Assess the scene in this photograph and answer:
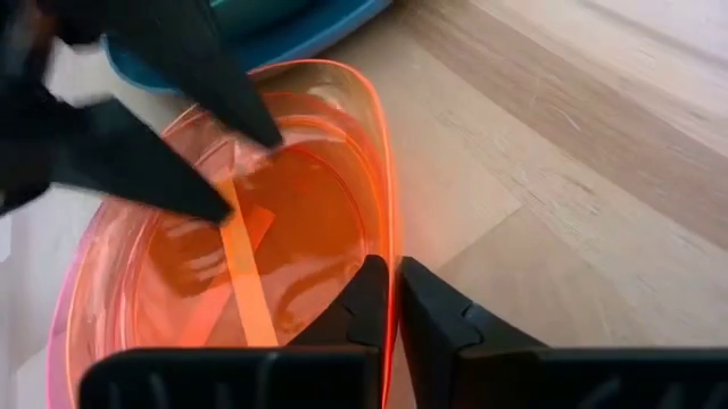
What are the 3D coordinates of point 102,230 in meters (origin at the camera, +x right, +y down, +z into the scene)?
(-0.122, 0.011, 0.172)

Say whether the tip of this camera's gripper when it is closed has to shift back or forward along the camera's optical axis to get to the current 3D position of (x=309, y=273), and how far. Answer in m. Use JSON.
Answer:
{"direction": "forward", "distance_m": 0.024}

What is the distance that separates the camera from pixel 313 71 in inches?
6.37

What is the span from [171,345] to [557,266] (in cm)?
14.1

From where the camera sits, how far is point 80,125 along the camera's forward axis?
0.131m

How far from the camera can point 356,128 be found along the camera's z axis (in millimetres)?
144

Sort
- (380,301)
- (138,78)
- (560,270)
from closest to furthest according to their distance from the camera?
(380,301) → (560,270) → (138,78)

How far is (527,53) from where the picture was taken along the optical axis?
0.443 ft

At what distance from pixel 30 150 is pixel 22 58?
3.1cm

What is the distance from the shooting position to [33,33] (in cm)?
11.7

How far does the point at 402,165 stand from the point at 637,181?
72 millimetres

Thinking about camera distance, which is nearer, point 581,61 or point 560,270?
point 560,270

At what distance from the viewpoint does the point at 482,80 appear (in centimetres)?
13.8

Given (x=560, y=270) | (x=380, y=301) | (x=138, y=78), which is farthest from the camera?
(x=138, y=78)

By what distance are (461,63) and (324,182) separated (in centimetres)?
7.1

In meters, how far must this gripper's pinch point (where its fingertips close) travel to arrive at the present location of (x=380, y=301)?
0.034

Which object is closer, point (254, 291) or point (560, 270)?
point (560, 270)

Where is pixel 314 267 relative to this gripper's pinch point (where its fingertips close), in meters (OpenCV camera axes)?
(-0.027, 0.004, 0.024)

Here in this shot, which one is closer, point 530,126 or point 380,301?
point 380,301

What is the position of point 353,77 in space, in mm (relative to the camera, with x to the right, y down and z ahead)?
(-3, -53, 152)

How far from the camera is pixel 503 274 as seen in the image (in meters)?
0.109

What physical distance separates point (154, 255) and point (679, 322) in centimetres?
18.3

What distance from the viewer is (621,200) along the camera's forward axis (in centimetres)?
10.5

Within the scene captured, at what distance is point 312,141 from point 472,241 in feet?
0.246

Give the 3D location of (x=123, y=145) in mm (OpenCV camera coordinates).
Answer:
(-88, -22, 135)

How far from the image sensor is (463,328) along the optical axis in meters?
0.064

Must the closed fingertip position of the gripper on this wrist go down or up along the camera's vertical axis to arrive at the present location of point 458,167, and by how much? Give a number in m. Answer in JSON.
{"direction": "up", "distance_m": 0.032}
